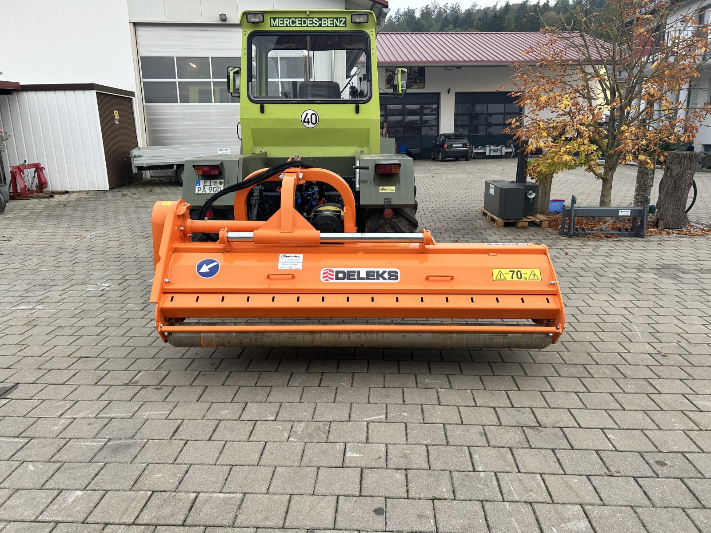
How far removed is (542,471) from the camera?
2.74 metres

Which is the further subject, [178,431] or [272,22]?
[272,22]

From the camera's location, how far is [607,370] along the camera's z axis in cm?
389

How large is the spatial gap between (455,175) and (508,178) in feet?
5.74

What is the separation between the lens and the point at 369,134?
5.84m

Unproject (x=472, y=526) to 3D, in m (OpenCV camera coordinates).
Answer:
(0.52, 1.17, 2.38)

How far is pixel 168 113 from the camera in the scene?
54.7 feet

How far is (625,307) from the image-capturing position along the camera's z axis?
17.1 feet

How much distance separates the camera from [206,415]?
10.8ft

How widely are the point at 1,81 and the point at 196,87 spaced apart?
5.41 metres

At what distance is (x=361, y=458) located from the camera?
2.85m

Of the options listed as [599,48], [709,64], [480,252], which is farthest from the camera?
[709,64]

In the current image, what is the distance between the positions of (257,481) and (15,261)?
20.6 feet

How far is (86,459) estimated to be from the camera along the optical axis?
9.39 ft

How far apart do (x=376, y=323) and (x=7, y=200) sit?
10890 mm

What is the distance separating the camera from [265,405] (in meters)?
3.40

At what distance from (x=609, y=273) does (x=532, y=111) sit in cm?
381

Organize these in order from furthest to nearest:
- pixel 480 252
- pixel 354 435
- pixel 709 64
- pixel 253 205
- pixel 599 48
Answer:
pixel 709 64, pixel 599 48, pixel 253 205, pixel 480 252, pixel 354 435

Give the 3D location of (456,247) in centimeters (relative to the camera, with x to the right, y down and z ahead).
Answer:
(73, -14, 381)

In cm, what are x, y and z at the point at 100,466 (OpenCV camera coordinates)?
(-135, 106, 280)

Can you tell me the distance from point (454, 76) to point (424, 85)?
149 cm

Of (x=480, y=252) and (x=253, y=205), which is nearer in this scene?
(x=480, y=252)

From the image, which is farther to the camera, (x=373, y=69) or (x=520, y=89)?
(x=520, y=89)
